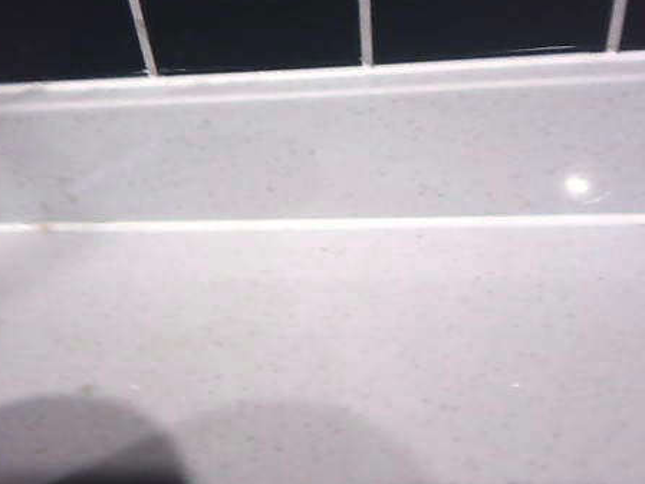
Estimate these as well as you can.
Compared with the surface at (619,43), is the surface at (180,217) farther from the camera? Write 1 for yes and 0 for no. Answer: 1
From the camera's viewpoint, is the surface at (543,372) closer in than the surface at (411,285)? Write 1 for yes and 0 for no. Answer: 1
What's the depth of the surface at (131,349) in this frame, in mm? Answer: Approximately 201 mm.
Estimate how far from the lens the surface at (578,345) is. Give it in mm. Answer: 188 mm.
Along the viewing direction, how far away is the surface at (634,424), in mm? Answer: Maybe 165 mm.
